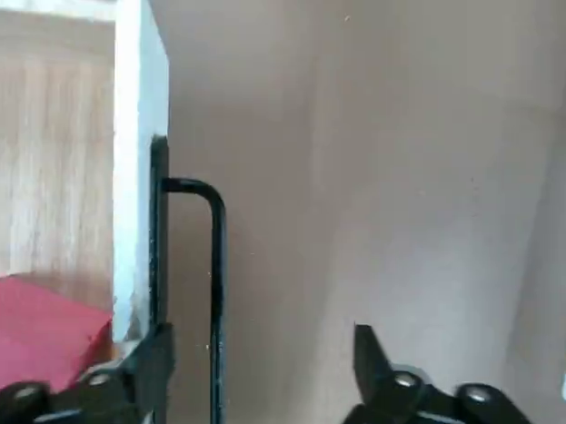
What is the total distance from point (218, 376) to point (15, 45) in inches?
8.35

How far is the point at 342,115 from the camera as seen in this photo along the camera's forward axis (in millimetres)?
331

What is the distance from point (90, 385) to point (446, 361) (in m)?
0.345

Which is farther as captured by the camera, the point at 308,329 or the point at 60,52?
the point at 308,329

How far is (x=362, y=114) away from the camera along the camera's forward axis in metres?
0.333

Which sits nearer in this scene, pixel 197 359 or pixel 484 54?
pixel 197 359

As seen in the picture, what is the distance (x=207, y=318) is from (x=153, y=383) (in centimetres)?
20.0

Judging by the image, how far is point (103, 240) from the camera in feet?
0.680

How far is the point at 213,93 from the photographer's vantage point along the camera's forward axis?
318 millimetres

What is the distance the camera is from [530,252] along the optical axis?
0.354 m

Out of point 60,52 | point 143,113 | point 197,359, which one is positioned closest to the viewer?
point 143,113

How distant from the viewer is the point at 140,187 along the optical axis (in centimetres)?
13.2

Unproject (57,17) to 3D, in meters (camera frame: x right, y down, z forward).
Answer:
(-0.103, -0.089, 0.162)

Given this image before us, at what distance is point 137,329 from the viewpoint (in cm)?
13.0

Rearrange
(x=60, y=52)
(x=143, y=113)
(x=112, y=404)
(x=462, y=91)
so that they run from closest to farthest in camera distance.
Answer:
(x=112, y=404) → (x=143, y=113) → (x=60, y=52) → (x=462, y=91)

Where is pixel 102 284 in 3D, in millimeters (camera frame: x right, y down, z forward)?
(-107, 43, 206)

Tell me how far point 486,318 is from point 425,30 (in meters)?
0.290

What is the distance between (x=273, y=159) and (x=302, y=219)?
0.061 metres

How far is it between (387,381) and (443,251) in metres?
0.275

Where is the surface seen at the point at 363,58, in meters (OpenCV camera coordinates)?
(0.076, -0.144, 0.332)

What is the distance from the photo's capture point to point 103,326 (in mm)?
171

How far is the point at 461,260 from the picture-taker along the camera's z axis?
345 mm

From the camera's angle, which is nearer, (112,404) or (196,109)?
(112,404)
